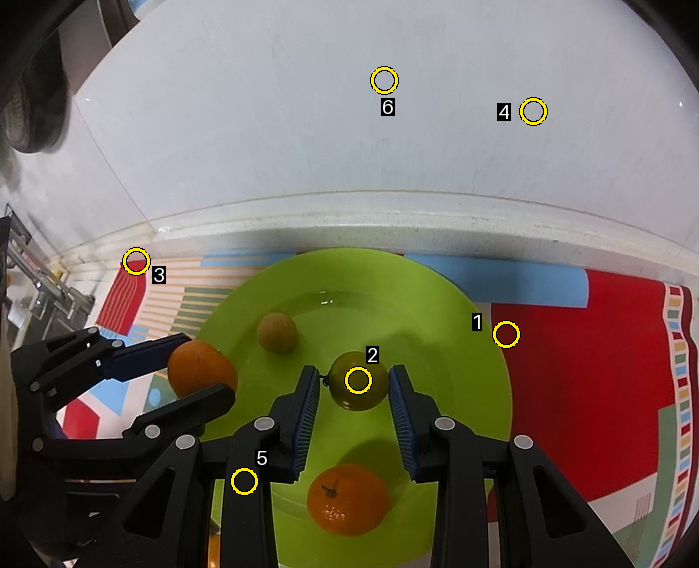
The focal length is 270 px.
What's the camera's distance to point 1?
Roughly 6.4 inches
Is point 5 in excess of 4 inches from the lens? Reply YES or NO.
NO
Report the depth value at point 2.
Roughly 4.5 inches
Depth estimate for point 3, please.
Roughly 10.5 inches
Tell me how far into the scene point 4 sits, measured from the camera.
Roughly 3.8 inches
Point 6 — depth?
Roughly 4.2 inches
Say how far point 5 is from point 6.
Roughly 6.9 inches
